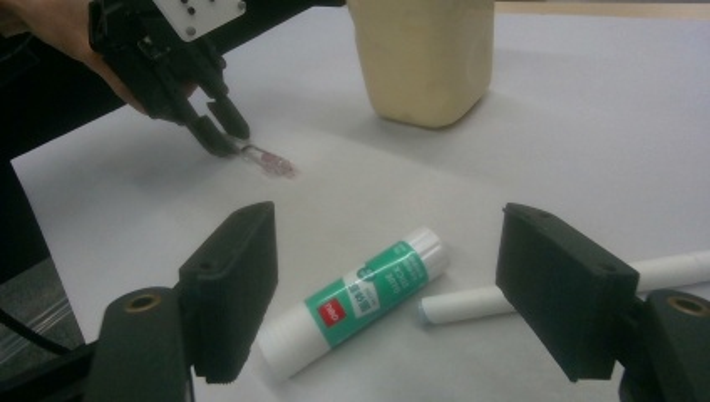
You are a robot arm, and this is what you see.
I'm curious how wide the glue stick at (324, 320) is.
A: 53 mm
B: 11 mm
C: 24 mm
Answer:
C
